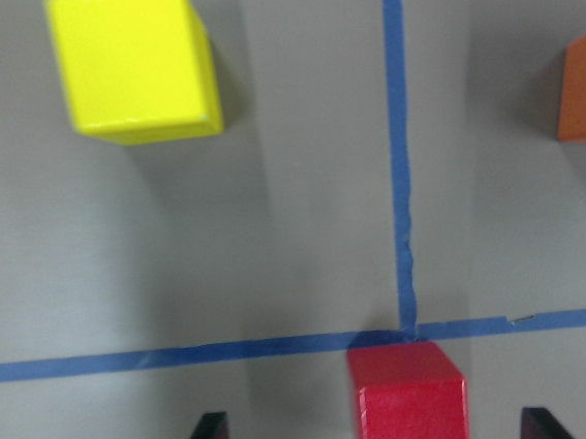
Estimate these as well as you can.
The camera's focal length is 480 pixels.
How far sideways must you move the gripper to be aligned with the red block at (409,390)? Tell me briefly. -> Approximately 2.0 cm to the right.
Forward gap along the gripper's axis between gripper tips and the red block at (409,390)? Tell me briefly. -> It's 4.7 cm.
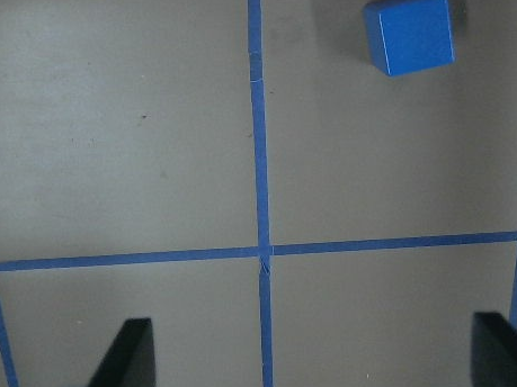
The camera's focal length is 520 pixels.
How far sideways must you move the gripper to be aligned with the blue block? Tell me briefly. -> Approximately 8.5 cm to the right.
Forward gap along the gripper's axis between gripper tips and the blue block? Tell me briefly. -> It's 22.0 cm.
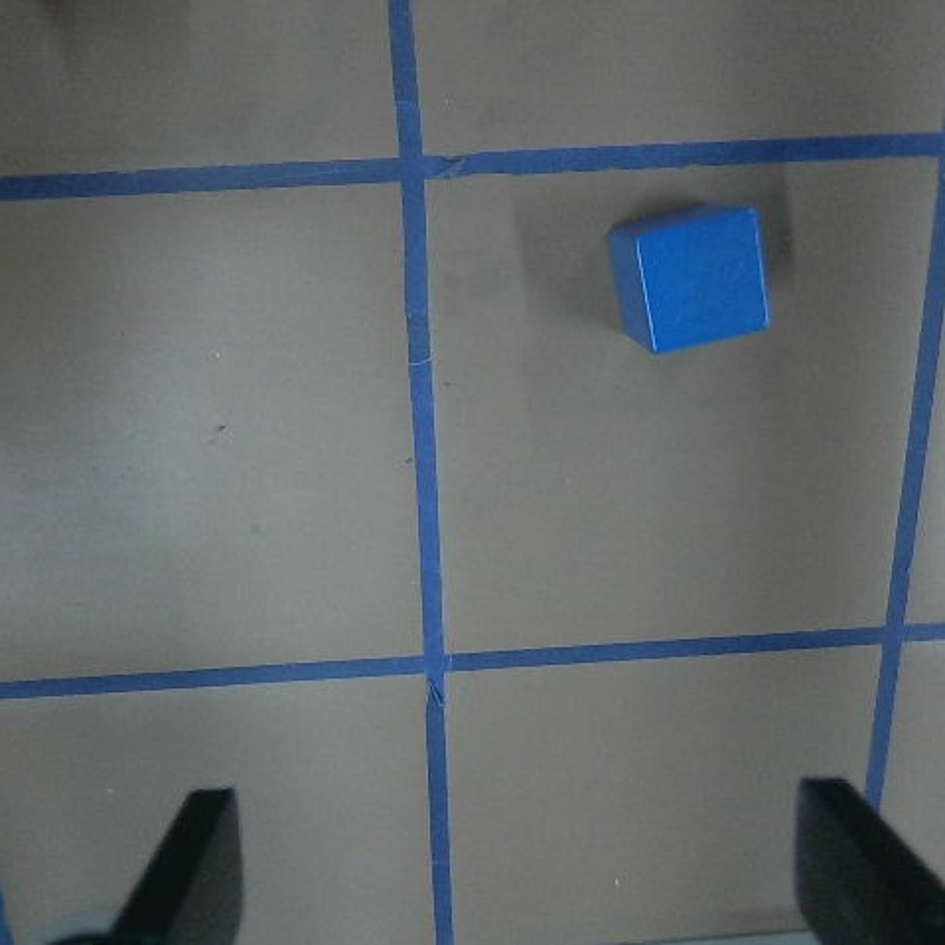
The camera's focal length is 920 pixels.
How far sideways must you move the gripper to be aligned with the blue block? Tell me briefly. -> Approximately 8.5 cm to the right.
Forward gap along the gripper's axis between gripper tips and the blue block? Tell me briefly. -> It's 21.6 cm.
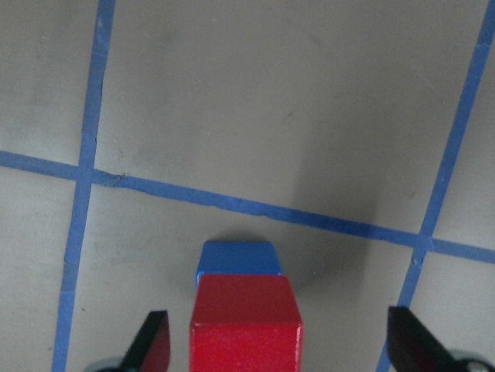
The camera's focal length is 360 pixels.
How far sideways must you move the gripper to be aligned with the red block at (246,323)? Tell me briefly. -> Approximately 1.3 cm to the left.
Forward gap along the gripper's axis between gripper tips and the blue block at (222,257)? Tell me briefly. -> It's 6.0 cm.
